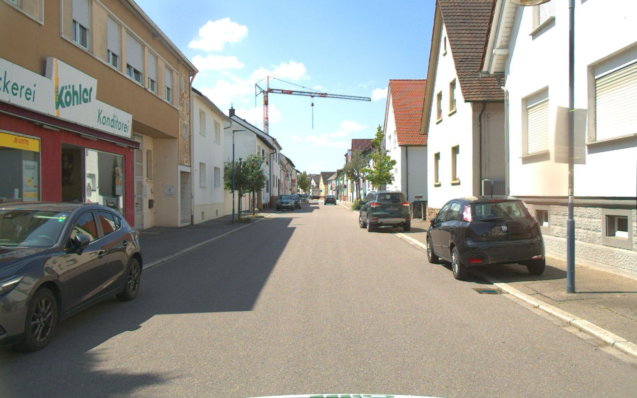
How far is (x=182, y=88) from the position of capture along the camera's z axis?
25.8 metres

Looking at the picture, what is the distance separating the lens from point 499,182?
1918cm

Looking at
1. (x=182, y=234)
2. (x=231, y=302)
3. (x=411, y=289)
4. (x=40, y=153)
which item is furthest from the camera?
(x=182, y=234)

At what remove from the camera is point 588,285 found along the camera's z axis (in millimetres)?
8719

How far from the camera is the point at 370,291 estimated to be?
8701mm

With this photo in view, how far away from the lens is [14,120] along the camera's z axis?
1107 centimetres

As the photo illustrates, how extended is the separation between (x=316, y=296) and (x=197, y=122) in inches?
853

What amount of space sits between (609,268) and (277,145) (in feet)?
190

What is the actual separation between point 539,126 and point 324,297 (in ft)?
27.2

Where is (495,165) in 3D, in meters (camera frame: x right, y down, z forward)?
(6.23, -1.05, 19.42)

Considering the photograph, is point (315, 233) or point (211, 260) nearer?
point (211, 260)

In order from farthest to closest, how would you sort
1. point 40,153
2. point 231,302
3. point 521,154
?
point 521,154 > point 40,153 > point 231,302

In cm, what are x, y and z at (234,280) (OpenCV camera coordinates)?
(-166, 150, 994)

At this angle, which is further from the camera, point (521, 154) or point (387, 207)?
point (387, 207)

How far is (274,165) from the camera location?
205ft

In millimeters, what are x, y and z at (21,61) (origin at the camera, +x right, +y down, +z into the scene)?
(-6476, -2733, 11471)

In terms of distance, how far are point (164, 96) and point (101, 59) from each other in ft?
22.6

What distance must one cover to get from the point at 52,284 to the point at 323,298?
3687 mm

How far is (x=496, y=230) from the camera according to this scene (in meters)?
9.85

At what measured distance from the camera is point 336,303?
7570mm

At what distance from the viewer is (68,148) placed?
14.7 m

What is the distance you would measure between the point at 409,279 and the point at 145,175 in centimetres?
1663

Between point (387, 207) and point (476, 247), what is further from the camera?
point (387, 207)
